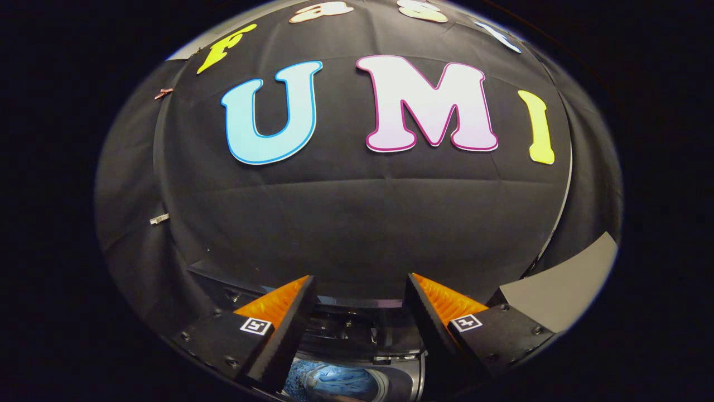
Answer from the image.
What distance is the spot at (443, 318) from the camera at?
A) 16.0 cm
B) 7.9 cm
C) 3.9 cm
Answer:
B
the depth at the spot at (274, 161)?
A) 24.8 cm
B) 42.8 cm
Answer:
B
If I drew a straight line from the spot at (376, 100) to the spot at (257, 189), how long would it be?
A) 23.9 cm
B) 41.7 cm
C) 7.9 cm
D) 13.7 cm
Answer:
B
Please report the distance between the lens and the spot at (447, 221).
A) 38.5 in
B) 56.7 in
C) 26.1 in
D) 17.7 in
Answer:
D
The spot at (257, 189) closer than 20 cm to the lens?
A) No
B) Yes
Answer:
A
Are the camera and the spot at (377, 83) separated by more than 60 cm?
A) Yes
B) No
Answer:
B
